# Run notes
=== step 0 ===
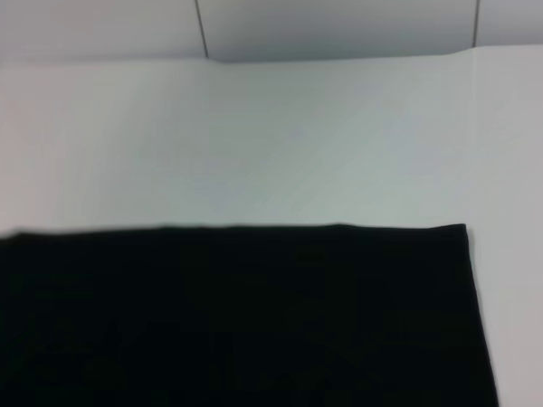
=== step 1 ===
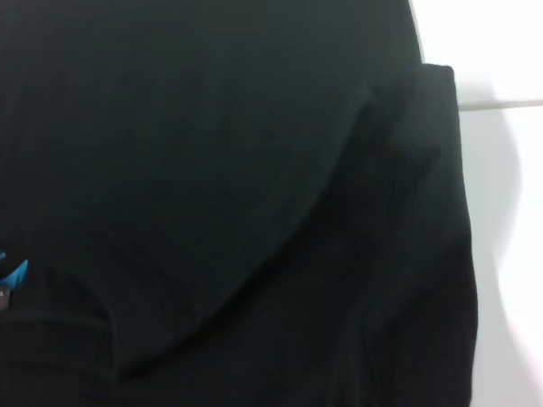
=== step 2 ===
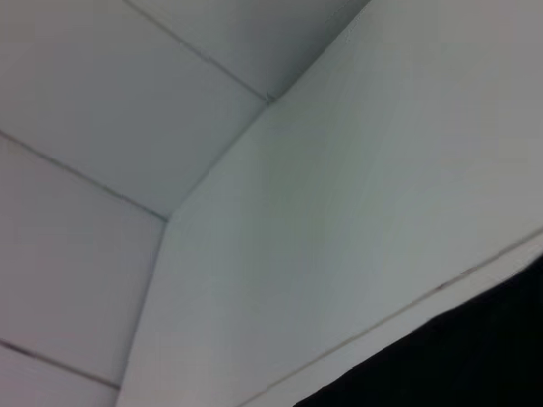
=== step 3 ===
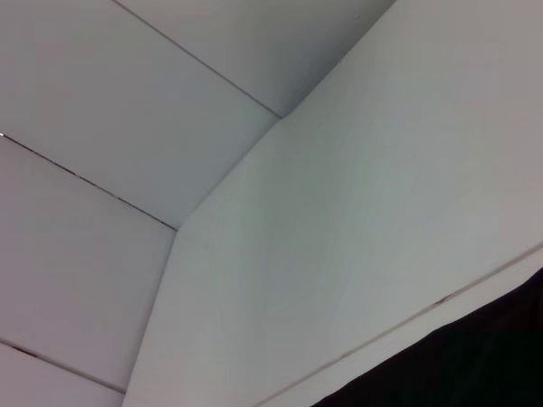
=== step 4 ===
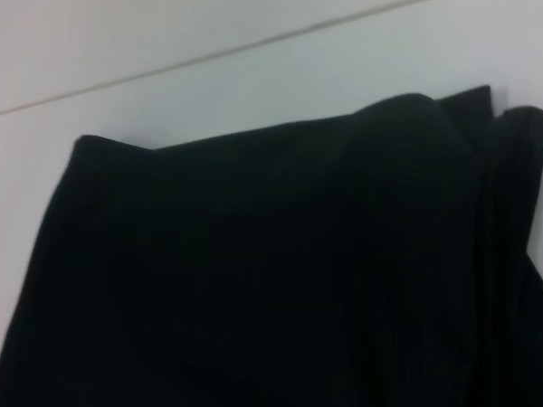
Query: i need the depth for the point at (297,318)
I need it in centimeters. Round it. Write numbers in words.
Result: twenty-five centimetres
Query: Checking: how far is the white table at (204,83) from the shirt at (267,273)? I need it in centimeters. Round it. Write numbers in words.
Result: fourteen centimetres
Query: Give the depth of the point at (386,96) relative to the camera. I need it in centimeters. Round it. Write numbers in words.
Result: twenty-seven centimetres
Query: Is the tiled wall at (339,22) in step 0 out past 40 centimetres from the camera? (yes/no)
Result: yes
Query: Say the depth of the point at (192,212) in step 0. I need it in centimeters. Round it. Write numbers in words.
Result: fifty-three centimetres
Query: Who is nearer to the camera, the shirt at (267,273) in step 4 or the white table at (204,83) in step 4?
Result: the shirt
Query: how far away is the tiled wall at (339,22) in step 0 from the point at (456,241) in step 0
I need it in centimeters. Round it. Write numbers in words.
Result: forty-four centimetres
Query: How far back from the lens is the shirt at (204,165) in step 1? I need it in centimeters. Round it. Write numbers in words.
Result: thirty centimetres
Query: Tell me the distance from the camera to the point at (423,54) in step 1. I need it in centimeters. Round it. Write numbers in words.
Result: thirty-one centimetres
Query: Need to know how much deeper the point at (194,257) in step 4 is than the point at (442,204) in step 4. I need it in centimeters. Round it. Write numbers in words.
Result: six centimetres
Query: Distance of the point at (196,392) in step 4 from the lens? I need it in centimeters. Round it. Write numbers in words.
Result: twenty-seven centimetres
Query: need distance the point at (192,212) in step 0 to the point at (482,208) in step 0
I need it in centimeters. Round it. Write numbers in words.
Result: twenty-six centimetres
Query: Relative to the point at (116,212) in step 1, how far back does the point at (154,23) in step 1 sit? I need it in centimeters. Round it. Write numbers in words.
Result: nine centimetres
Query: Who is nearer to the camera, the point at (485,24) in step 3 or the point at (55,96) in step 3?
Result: the point at (485,24) in step 3
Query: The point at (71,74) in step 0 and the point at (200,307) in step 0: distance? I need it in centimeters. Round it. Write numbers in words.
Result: fifty-five centimetres
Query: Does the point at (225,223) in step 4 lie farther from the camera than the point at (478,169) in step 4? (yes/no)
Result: yes
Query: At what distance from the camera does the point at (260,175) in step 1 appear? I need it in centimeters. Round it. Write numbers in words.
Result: twenty-nine centimetres
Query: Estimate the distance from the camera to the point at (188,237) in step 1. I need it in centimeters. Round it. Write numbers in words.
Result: twenty-eight centimetres
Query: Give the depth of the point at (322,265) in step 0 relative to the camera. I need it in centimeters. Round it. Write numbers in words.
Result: forty-four centimetres
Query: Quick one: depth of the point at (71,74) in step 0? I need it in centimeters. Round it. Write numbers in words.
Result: eighty-four centimetres
